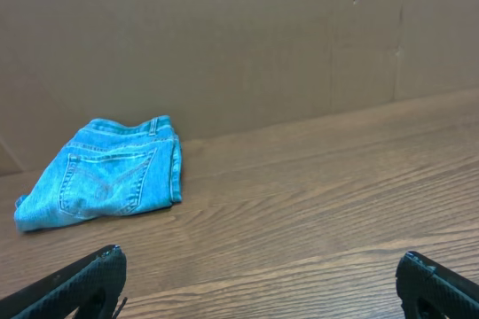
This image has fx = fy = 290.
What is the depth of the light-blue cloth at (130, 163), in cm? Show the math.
Actual size ≈ 21.8 cm
Edges: (39, 179), (181, 155)
Apparent size = sqrt((181 - 39)^2 + (179 - 155)^2) = 144 px
Depth = focal length * actual size / apparent size = 290 * 21.8 / 144 = 43.9 cm
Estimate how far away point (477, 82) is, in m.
0.65
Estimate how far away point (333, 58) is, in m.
0.57
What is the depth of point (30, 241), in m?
0.40
